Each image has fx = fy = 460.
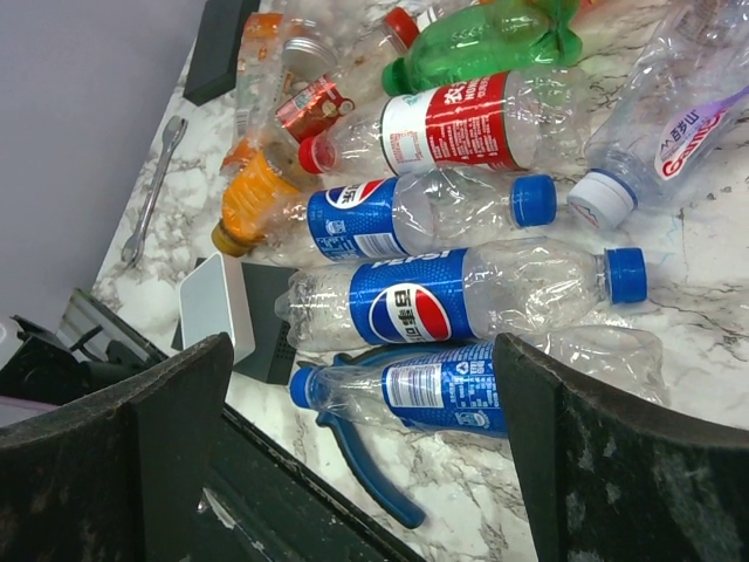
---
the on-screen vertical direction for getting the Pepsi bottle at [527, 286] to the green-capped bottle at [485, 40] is up
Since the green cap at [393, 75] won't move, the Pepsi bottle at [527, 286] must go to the left in the image to meet it.
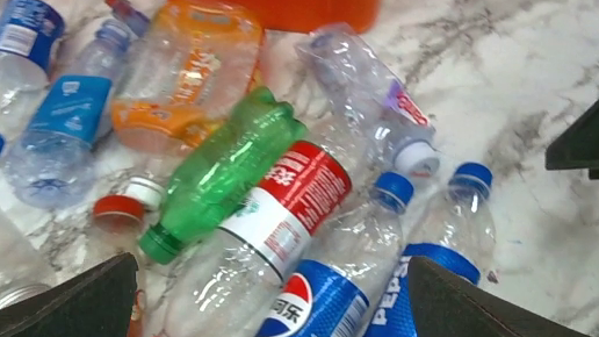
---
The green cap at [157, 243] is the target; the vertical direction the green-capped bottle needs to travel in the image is down.
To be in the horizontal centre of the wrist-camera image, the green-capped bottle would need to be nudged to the right.
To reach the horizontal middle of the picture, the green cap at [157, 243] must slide right.
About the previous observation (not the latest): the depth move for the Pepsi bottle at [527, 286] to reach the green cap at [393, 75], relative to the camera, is farther
